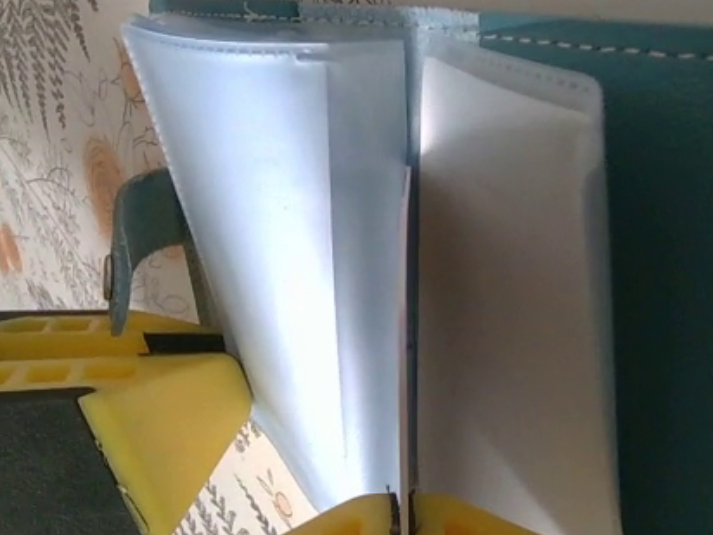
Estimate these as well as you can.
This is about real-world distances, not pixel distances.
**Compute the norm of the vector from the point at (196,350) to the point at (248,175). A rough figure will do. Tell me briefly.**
About 6cm apart.

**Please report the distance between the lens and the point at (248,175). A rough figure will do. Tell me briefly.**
Around 12cm.

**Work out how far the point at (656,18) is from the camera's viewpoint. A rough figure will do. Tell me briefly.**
About 7cm from the camera.

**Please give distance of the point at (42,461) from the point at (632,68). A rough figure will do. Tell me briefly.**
The distance is about 12cm.

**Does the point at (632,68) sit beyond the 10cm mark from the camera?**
Nope

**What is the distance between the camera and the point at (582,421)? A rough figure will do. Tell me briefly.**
9cm from the camera.

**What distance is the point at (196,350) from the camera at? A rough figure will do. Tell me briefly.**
The camera is 17cm from the point at (196,350).

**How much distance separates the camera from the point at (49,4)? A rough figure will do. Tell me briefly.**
It's about 22cm away.

